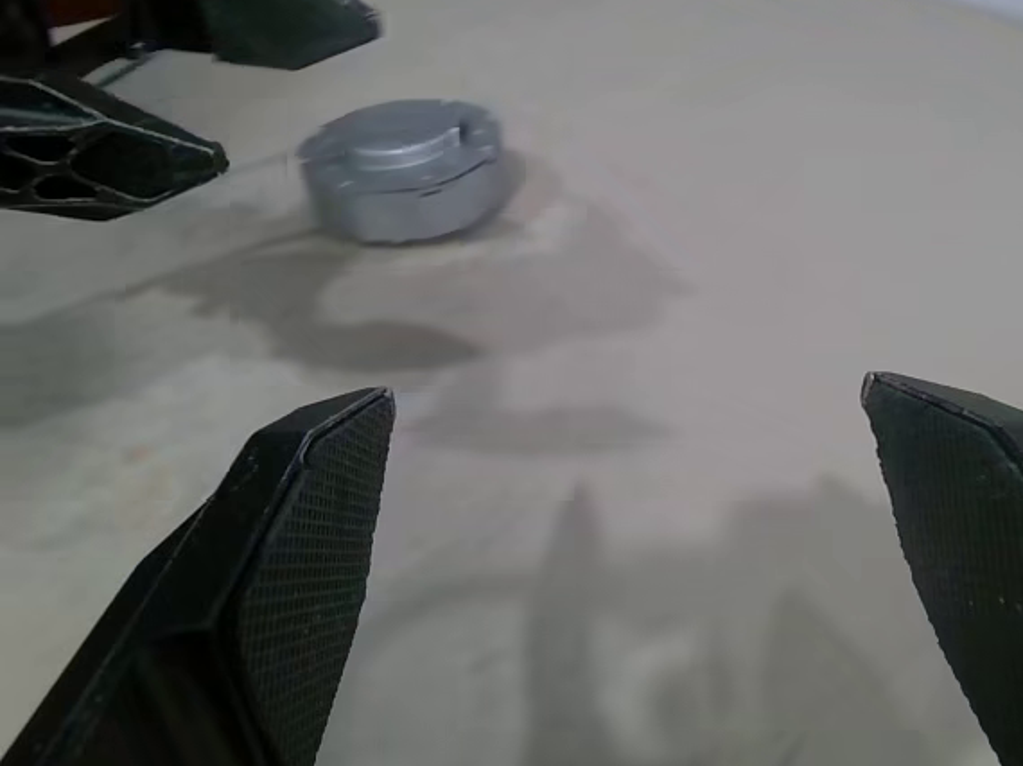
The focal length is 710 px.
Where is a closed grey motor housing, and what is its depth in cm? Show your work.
Location: (410, 169)
Endpoints: (305, 183), (501, 161)
Size in pixels = √((501 - 305)² + (183 - 161)²) = 197 px
True size ≈ 8.2 cm
Distance = focal length × true size / size in pixels = 710 × 8.2 / 197 = 29.6 cm
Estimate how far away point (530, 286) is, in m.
0.282
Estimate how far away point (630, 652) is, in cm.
17.1
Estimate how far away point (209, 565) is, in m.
0.062
